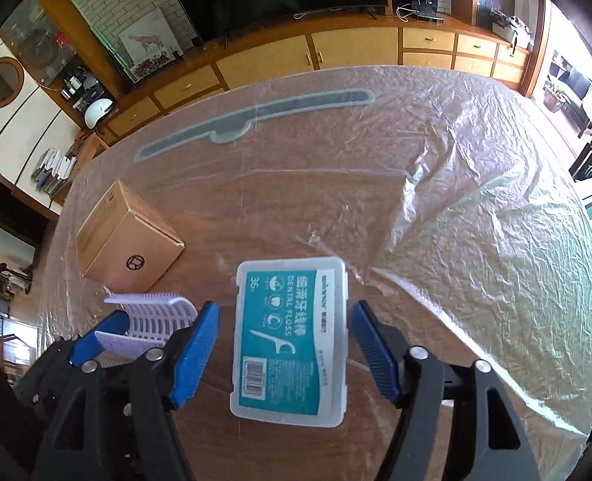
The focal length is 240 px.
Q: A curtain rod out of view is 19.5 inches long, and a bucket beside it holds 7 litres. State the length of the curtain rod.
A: The curtain rod is 19.5 inches long.
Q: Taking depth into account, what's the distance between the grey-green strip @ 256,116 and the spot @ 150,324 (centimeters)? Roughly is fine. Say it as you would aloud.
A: twenty centimetres
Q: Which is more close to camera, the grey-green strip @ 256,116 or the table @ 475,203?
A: the table
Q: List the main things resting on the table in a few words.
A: Labelled plastic case, tan box, purple bristled object, grey-green strip
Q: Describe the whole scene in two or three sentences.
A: A round table with a shiny clear plastic cover stands in a room, with a long, curved wooden cabinet behind it. On the table are a clear case with a teal label, a tan box, a purple object with bristles or prongs and a long grey-green strip. Black gripper parts with blue pads reach in from the bottom of the view.
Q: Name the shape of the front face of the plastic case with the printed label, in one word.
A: Rectangular
